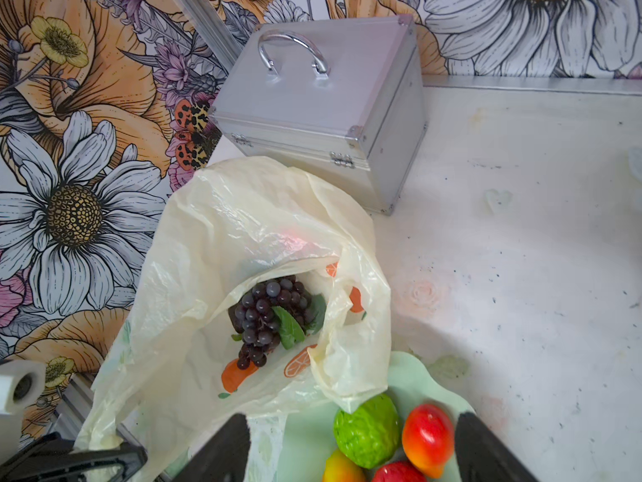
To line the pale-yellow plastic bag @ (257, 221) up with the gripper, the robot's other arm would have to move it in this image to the right.
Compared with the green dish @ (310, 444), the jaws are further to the right in the image.
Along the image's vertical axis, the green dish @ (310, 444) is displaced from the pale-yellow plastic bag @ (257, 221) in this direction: down.
